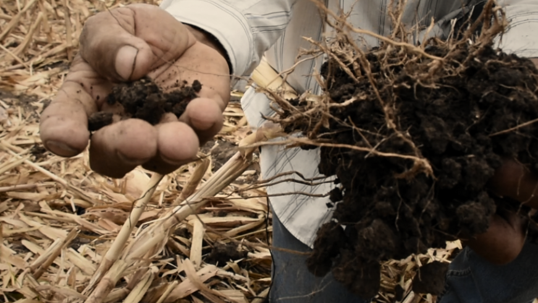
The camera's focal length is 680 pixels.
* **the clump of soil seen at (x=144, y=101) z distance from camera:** 17.2 inches
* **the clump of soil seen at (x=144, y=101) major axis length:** 3.0 inches
